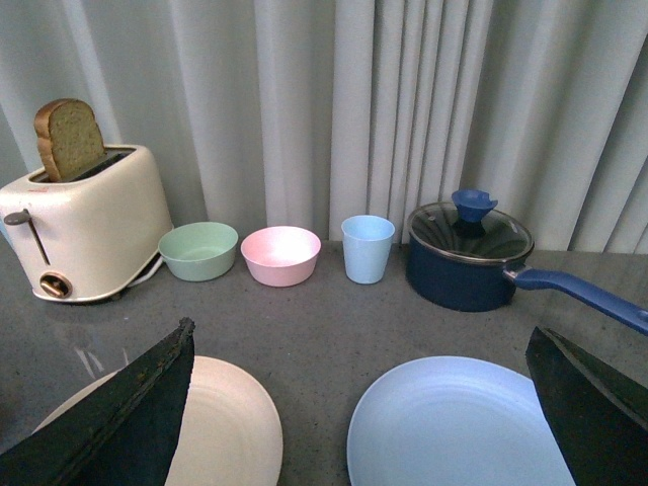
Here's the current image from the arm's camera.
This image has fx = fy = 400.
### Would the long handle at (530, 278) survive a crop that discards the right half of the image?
no

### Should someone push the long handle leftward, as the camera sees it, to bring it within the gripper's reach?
yes

